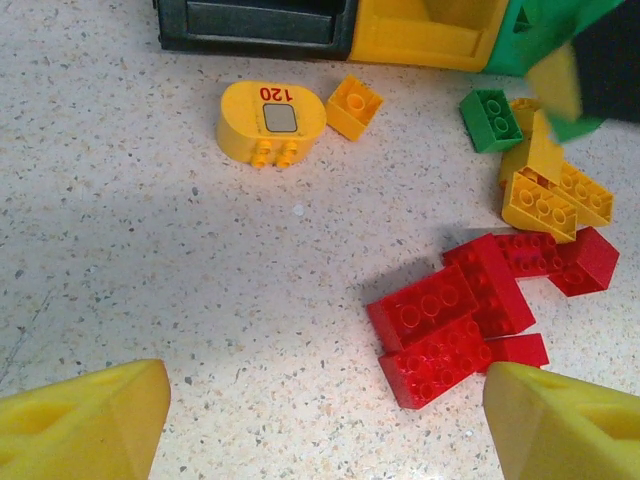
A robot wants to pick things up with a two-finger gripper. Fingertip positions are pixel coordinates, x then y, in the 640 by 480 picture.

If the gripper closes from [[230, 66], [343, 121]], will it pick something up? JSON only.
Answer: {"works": false, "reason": "slips"}

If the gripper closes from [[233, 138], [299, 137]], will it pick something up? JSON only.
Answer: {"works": false, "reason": "too_narrow"}

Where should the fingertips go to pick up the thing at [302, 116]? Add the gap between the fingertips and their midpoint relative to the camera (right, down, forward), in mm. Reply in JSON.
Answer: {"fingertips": [[199, 135], [327, 134]], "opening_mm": 84, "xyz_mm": [-33, -67, 248]}

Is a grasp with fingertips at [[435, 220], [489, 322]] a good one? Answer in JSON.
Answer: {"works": false, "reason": "finger_hits_object"}

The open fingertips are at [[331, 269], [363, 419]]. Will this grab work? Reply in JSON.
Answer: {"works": false, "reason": "misses"}

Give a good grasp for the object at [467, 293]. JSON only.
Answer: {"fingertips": [[423, 260], [464, 390]]}

